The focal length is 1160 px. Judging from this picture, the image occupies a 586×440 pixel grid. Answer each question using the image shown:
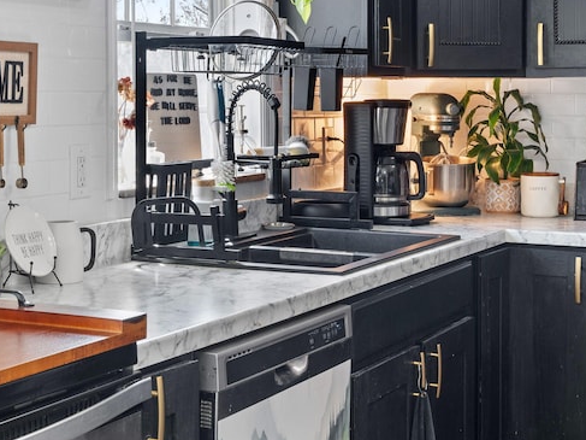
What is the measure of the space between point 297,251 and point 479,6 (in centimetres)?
143

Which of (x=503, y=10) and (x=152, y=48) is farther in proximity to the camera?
(x=503, y=10)

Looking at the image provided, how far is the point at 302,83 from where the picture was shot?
12.9 ft

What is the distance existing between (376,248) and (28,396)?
2144 mm

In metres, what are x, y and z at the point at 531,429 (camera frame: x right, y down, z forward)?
(0.84, 0.74, 4.13)

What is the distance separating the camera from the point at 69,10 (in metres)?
3.05

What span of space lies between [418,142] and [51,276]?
2211 millimetres

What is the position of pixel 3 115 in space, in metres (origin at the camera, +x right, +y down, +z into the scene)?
(-0.70, -0.25, 2.82)

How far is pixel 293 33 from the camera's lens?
3.98m

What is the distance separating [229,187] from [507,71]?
1474 millimetres

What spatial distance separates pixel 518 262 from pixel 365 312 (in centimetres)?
118

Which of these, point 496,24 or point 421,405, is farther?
point 496,24

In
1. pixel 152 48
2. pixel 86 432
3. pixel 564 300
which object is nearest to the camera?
pixel 86 432

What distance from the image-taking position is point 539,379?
4.09 metres

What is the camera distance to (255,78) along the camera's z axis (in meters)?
3.77

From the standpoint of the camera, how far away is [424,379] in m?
3.36

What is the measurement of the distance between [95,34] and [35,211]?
58 cm

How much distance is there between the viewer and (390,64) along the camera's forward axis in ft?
13.5

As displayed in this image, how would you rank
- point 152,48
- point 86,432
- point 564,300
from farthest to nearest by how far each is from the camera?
1. point 564,300
2. point 152,48
3. point 86,432

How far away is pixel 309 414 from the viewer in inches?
107

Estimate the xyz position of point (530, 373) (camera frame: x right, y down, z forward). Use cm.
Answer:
(83, 53, 409)

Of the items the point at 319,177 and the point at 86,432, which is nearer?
the point at 86,432

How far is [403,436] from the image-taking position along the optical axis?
10.8ft
